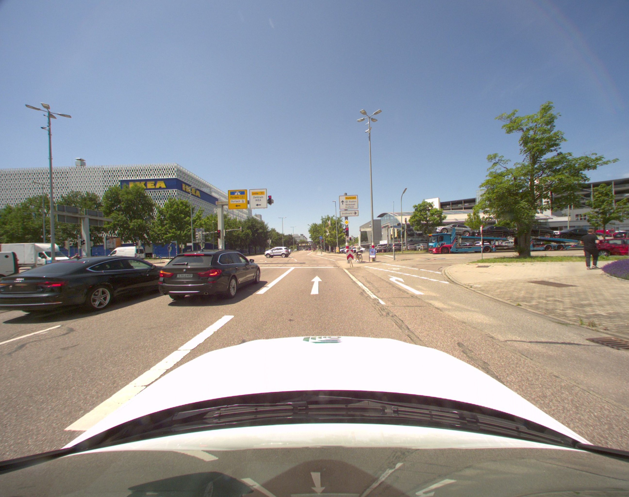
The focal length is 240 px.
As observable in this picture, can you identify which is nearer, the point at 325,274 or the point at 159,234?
the point at 325,274

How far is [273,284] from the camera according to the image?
9.95 meters

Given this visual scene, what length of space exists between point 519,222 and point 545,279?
39.2ft

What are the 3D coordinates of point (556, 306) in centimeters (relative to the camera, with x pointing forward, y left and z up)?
(594, -601, -148)

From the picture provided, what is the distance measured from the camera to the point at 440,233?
33816 millimetres

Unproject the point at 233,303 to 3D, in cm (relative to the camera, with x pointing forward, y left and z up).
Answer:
(654, 238, -154)

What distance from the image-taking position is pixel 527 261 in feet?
53.6

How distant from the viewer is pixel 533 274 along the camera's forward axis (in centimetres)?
1052

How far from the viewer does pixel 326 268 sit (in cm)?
1746

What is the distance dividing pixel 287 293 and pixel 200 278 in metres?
3.01

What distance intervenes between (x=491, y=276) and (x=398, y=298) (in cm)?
696

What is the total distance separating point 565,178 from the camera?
15256 millimetres

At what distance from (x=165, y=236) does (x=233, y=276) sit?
58.4 m

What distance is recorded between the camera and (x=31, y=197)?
73.0 m

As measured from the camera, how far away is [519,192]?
19.3 meters

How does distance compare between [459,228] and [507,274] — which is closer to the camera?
[507,274]

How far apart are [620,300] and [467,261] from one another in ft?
47.3

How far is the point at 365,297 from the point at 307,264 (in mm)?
13227

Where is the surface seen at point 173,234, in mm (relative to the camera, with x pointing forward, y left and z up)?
(55745, 34471, 3030)

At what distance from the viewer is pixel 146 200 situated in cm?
6047

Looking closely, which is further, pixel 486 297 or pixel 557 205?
pixel 557 205

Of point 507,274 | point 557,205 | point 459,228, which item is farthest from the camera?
point 459,228

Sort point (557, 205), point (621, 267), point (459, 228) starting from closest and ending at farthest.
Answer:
1. point (621, 267)
2. point (557, 205)
3. point (459, 228)
